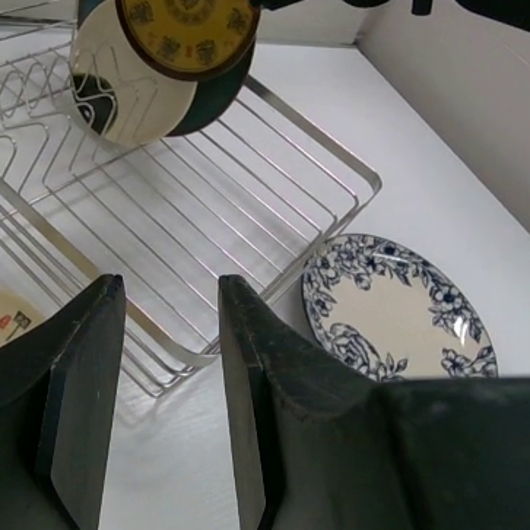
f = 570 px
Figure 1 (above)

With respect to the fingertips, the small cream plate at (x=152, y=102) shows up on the left side of the frame.
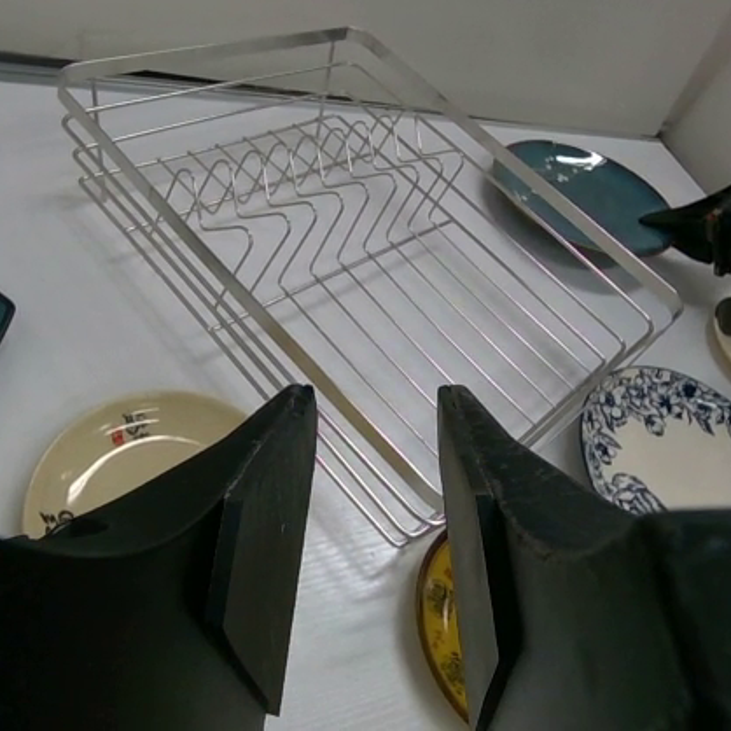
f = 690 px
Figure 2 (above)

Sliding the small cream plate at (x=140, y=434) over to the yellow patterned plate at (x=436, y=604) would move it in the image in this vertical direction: down.
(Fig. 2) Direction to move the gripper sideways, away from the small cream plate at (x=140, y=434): right.
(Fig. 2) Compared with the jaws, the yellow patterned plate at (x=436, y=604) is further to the right in the image.
